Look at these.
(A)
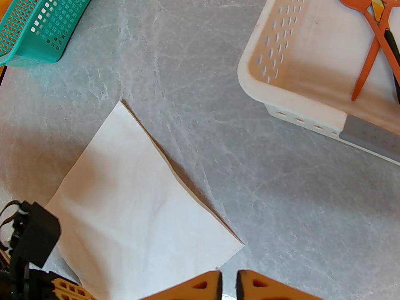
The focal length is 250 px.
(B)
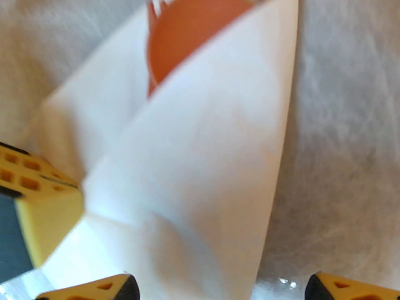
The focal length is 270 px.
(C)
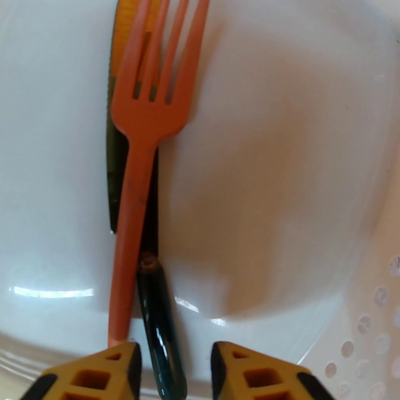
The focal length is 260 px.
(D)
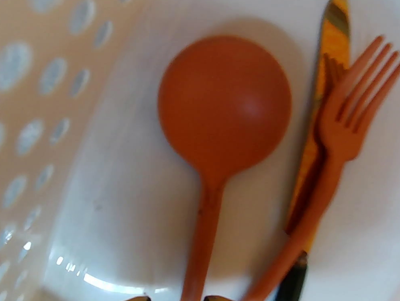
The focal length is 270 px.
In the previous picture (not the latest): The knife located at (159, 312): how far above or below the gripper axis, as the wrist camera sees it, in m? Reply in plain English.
Roughly 0.012 meters up.
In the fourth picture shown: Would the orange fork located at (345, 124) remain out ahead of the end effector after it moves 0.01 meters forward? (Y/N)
Y.
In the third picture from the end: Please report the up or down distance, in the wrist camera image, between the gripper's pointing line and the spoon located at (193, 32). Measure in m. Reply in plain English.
Roughly 0.080 meters up.
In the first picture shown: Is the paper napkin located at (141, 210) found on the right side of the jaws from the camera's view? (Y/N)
N.
